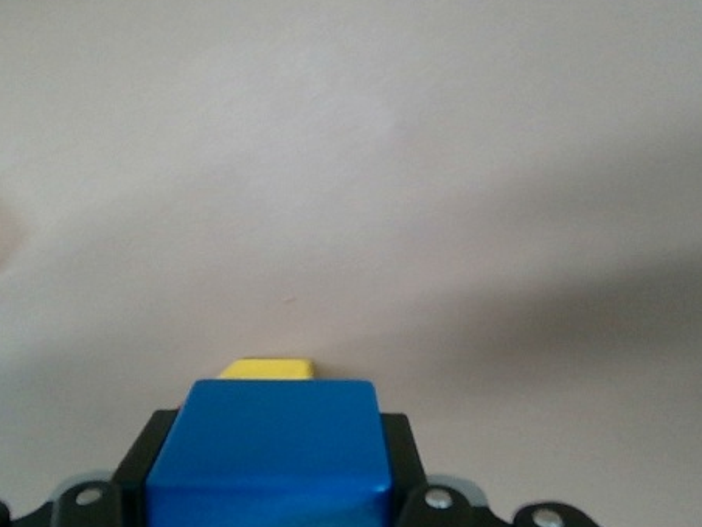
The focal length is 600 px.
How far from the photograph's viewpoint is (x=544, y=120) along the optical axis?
0.321 meters

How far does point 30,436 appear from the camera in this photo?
448mm

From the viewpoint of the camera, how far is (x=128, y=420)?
0.424 metres

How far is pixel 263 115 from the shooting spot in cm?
35.4

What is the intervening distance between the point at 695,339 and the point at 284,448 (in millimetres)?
276

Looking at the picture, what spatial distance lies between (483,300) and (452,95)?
0.117m

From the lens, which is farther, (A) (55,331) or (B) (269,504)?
(A) (55,331)

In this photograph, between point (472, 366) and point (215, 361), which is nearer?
point (472, 366)

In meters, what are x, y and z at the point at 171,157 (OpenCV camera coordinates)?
(-0.114, -0.067, 0.373)

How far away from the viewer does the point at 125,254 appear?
0.395 m

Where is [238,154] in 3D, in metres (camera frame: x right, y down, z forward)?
(-0.069, -0.067, 0.363)

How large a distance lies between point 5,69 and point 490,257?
1.110 ft

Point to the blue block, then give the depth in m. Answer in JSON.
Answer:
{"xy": [267, 473], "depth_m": 0.131}

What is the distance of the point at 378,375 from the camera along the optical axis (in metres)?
0.374

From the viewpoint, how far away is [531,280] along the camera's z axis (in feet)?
1.121

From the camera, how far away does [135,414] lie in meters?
0.421

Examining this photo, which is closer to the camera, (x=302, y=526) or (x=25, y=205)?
(x=302, y=526)

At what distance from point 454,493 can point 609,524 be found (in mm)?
296
